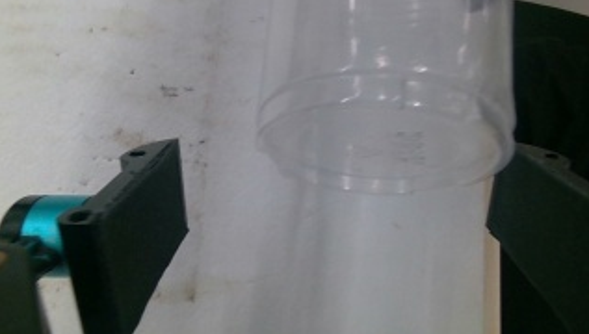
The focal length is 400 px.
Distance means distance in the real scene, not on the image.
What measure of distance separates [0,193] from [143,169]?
144 mm

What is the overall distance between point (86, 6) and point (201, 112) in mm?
81

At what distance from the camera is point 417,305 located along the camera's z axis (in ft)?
0.641

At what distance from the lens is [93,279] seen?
70mm

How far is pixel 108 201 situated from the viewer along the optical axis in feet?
0.248

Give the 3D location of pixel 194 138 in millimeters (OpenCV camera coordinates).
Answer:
(-49, -14, 199)

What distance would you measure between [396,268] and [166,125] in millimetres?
133

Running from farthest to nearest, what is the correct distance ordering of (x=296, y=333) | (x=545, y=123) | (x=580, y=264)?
1. (x=545, y=123)
2. (x=296, y=333)
3. (x=580, y=264)

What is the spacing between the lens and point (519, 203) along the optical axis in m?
0.094

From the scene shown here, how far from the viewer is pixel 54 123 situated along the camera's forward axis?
196mm

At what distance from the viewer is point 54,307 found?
185mm

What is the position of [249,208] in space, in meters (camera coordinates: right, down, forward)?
(-0.021, 0.020, 0.196)

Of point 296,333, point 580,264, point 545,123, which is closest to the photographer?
point 580,264

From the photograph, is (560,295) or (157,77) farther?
(157,77)

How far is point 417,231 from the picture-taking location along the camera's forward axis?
0.656 feet

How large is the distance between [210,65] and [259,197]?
0.071 metres

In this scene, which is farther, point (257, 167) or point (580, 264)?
point (257, 167)

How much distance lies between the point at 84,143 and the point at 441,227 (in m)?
0.180

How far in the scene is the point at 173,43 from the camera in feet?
0.671

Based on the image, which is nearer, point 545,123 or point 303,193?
point 303,193

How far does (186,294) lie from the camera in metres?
0.189

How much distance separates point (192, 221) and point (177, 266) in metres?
0.022

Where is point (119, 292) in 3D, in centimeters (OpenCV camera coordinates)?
(-3.2, 2.3, 7.4)
